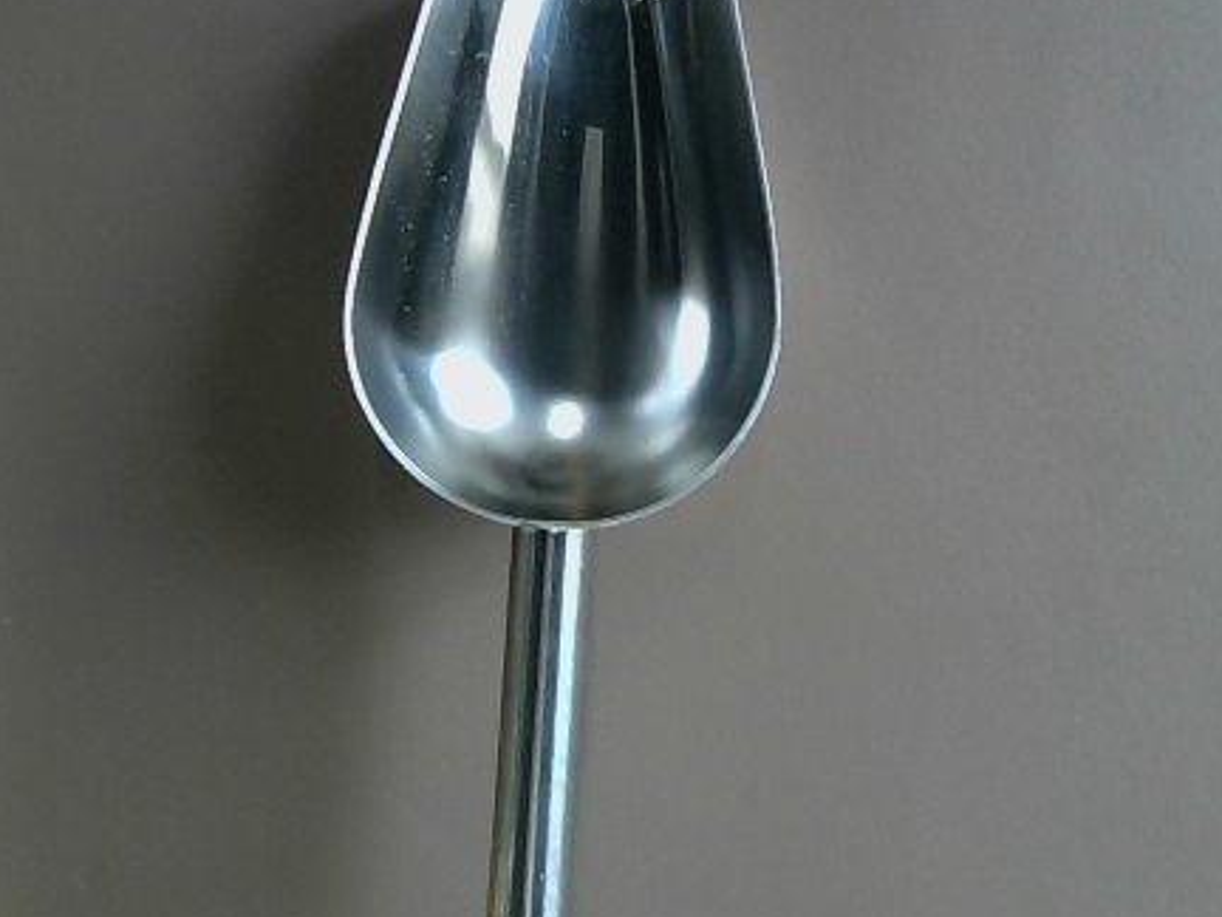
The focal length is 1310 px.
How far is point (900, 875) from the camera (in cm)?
33.8
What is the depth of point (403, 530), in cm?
33.2
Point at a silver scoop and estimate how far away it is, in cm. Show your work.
Pixel: (561, 304)
Endpoints: (360, 399), (698, 483)
Size in the image = sqrt((698 - 360)^2 + (483 - 399)^2) = 348 px
Physical size: about 7.4 cm
Depth = focal length * physical size / size in the image = 1310 * 7.4 / 348 = 27.9 cm
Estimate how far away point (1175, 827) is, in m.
0.339
